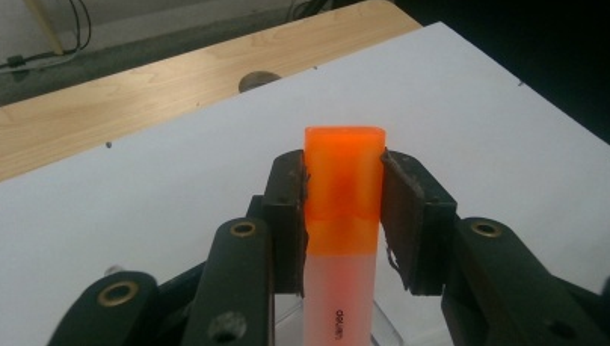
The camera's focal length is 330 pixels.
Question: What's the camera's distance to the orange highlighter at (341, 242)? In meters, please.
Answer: Around 0.095 meters.

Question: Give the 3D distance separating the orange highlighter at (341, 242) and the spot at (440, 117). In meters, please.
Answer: They're about 0.263 meters apart.

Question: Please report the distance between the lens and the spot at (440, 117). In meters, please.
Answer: Close to 0.317 meters.

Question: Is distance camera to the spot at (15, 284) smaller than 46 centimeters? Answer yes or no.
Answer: yes

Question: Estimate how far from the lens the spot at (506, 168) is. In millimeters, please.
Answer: Somewhere near 290 millimeters.

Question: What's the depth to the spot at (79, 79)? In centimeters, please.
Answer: Around 121.2 centimeters.

